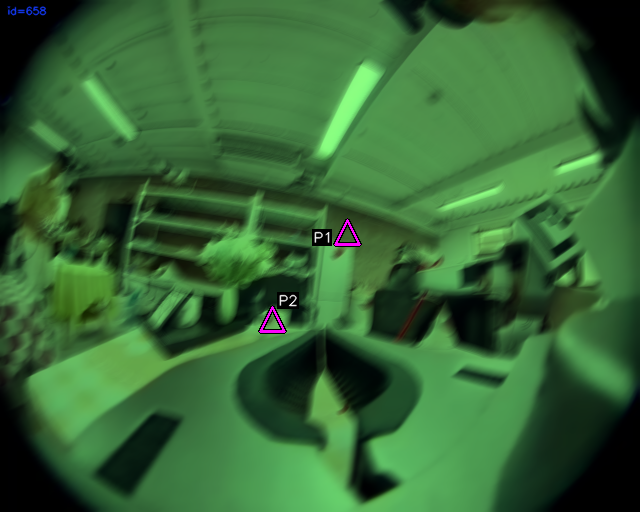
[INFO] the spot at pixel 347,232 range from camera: 3.02 m
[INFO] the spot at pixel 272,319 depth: 0.44 m
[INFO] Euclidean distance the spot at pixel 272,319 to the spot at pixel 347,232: 2.76 m
